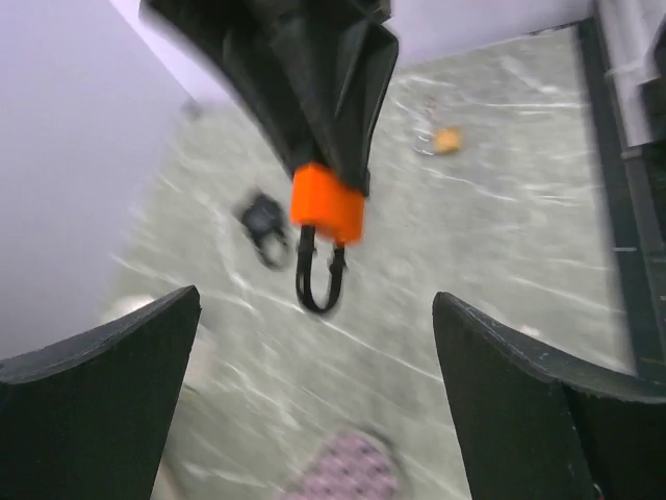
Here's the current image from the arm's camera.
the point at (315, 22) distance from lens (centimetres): 18
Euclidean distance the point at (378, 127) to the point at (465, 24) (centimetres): 21
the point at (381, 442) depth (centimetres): 39
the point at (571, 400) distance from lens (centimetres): 6
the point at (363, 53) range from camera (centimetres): 20
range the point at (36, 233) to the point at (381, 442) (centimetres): 55
